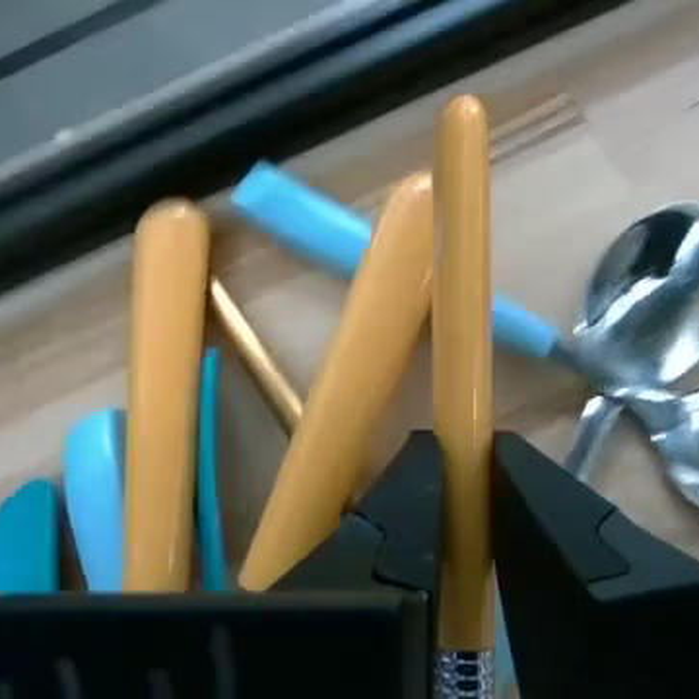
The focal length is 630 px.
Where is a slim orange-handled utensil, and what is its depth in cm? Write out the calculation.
Position in the image: (461, 292)
Edge pixels: (460, 96), (464, 651)
Size in the image = √((464 - 460)² + (651 - 96)²) = 555 px
Actual size ≈ 9.2 cm
Depth = focal length × actual size / size in the image = 630 × 9.2 / 555 = 10.4 cm
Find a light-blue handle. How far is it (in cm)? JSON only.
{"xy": [346, 233], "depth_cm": 14.7}
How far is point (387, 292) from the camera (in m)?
0.129
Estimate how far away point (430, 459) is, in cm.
9.3
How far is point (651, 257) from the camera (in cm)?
13.5
